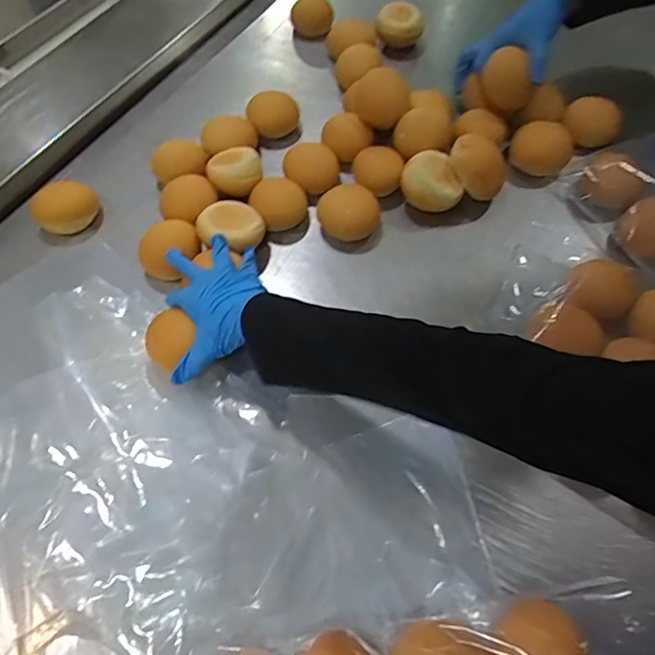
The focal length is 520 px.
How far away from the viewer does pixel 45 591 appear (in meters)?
0.469

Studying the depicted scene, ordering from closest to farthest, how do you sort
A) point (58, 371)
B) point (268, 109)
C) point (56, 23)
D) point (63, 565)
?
point (63, 565) < point (58, 371) < point (268, 109) < point (56, 23)

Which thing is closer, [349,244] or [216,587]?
[216,587]

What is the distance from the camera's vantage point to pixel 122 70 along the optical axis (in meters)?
1.028

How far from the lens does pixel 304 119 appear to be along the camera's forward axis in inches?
35.60

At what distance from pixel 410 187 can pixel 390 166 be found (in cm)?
5.6

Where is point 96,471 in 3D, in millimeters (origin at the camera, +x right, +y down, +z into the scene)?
(-225, 141, 508)

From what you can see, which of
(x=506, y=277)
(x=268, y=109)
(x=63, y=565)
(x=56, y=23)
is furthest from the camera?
(x=56, y=23)

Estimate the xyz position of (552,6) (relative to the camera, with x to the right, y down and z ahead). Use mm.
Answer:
(307, -438, 711)

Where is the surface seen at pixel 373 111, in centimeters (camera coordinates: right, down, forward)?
(7.1, -32.9, 79.4)

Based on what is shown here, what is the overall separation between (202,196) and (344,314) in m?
0.321

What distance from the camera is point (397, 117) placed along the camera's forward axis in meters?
0.785

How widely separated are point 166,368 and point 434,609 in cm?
36.3

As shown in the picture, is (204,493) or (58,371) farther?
(58,371)

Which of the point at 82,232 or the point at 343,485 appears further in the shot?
the point at 82,232

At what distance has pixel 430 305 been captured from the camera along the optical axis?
652 millimetres

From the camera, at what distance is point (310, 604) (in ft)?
1.610

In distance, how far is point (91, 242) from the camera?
71.8 centimetres

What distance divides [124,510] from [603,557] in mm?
459

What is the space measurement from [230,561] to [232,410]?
0.502ft

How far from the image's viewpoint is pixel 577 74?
0.851 metres

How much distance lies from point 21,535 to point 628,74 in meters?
1.035

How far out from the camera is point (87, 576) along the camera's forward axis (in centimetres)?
46.9
